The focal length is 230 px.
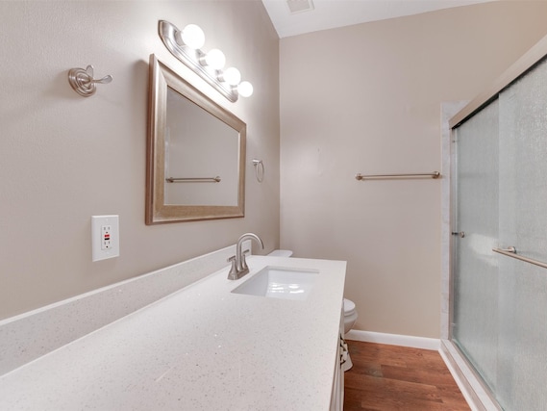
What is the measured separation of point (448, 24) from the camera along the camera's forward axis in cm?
165

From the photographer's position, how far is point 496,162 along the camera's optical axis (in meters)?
1.16

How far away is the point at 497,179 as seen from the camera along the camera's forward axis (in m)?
1.15

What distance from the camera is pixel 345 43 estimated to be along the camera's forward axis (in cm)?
187

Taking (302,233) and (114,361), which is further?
(302,233)

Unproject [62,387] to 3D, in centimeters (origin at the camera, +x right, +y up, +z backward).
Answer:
(-37, -32, -42)

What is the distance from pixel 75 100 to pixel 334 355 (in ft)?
2.75

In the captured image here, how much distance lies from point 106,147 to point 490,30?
248cm

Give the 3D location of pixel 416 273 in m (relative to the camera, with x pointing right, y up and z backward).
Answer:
(1.09, -0.52, -1.69)

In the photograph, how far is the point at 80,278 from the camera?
1.94 feet

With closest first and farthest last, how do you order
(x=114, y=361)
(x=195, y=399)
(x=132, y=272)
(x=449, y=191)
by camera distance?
(x=195, y=399), (x=114, y=361), (x=132, y=272), (x=449, y=191)

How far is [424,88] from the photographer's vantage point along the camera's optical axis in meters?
1.69

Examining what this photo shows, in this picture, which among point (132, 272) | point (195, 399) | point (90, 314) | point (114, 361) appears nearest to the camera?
point (195, 399)

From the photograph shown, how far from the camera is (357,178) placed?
1815 millimetres

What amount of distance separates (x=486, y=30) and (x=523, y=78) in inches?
39.9

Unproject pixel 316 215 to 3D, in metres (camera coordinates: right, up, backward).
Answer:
(0.38, -0.08, -1.94)

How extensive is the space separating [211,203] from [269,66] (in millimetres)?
1346

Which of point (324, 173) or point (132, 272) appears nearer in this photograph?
point (132, 272)

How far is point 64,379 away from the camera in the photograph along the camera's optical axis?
0.44 metres

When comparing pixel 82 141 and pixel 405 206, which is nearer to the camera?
pixel 82 141

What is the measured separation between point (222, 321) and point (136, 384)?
0.82 ft

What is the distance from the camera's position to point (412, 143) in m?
1.70

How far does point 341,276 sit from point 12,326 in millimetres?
981
